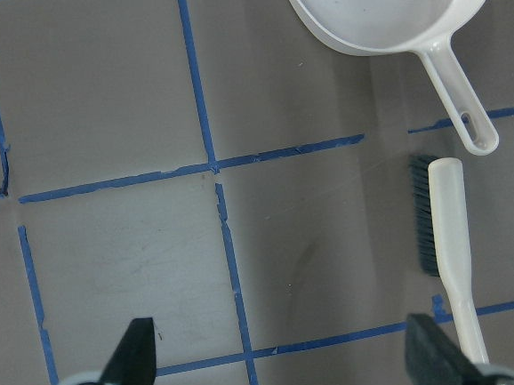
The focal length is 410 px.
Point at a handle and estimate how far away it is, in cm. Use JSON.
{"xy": [462, 106], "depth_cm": 42.1}
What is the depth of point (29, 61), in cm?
48.1
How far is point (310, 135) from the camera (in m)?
0.49
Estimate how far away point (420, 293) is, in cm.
50.8
